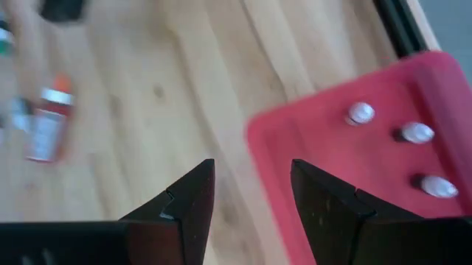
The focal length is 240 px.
**Question:** my fingertips and the small white-capped bottle at pixel (361, 114): how far apart in cm? Roughly is fine.
**Answer:** 16cm

**Question:** My camera shows the white cap at pixel (436, 186); should I move up or down in this frame to point straight at it?
**Answer:** Down

**Question:** how far sideways is the white cap at pixel (436, 186) from the tool tip
Measure in cm. Roughly is fine.
**Answer:** Right by 17cm

**Question:** In the direction the gripper is pointing, how far off is the white cap at pixel (436, 186) in cm? Roughly is fine.
**Answer:** 9cm

